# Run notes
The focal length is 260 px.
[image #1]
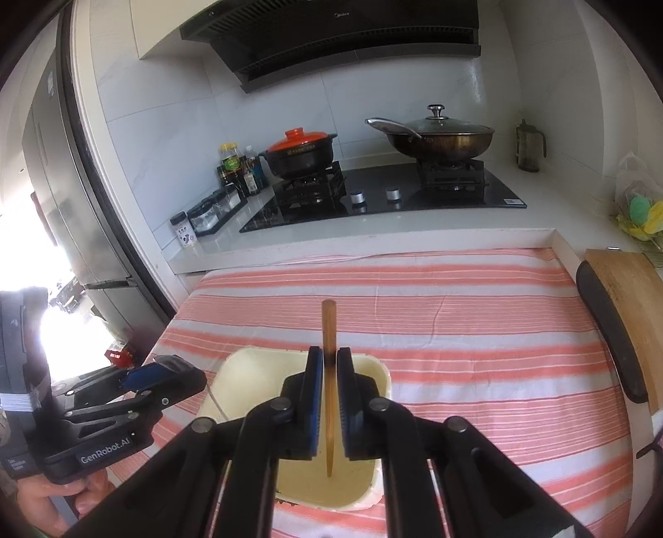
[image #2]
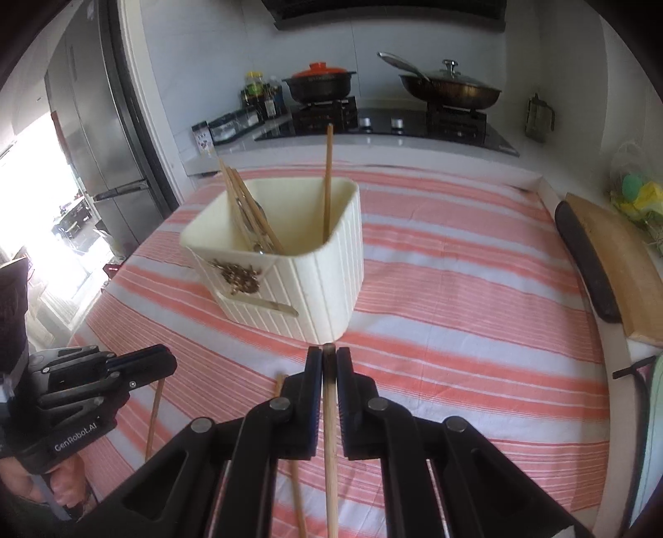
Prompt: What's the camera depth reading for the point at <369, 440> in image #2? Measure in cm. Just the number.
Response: 6.4

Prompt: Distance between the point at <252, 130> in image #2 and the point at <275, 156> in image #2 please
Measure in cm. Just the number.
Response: 37.7

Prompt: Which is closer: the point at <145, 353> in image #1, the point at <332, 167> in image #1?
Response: point at <332, 167> in image #1

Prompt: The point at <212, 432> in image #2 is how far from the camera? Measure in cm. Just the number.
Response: 6.1

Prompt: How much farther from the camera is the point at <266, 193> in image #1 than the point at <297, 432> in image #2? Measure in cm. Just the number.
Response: 87.4

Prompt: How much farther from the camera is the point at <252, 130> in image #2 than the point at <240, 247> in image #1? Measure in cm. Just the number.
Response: 21.2

